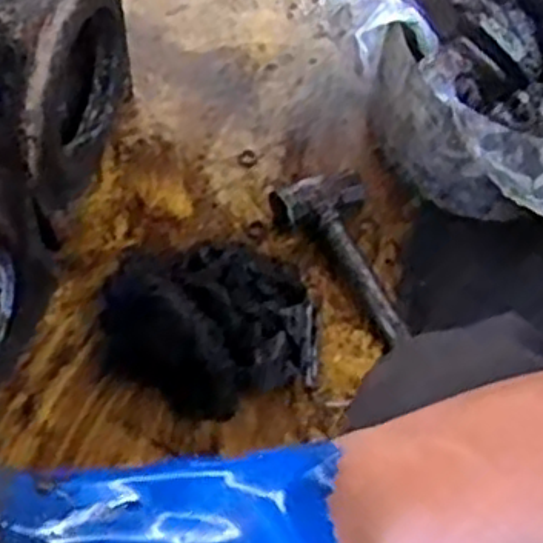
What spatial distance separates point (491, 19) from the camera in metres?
1.043

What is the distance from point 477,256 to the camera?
1001 millimetres

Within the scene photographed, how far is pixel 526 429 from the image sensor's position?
32.9 centimetres

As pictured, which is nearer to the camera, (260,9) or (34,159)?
(34,159)

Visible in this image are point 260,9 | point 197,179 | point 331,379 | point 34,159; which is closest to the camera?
point 34,159

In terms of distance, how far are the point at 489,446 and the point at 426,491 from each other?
3.0cm

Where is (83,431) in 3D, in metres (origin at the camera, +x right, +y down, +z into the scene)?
(-0.180, 0.154, 0.883)

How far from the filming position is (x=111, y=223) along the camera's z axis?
3.234ft

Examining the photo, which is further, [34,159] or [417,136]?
[417,136]

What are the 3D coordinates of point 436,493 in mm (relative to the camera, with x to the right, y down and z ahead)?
(58, 78, 316)

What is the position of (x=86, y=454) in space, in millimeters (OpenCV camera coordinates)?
(-172, 171, 859)

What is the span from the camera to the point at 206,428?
88.0 centimetres

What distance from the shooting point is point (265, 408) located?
2.864 feet

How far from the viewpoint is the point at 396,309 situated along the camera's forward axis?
3.001 feet

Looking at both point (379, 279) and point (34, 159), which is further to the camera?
point (379, 279)

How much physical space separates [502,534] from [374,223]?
0.688m

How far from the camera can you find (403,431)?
33.5cm

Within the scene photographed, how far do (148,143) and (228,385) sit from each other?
328 mm

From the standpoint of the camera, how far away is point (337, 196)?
3.167ft

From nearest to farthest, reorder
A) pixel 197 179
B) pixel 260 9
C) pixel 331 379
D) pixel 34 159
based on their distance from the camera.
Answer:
pixel 34 159 → pixel 331 379 → pixel 197 179 → pixel 260 9

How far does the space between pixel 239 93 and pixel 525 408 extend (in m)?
0.793

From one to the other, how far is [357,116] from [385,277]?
25.0 centimetres

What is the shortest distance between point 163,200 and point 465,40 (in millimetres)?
404
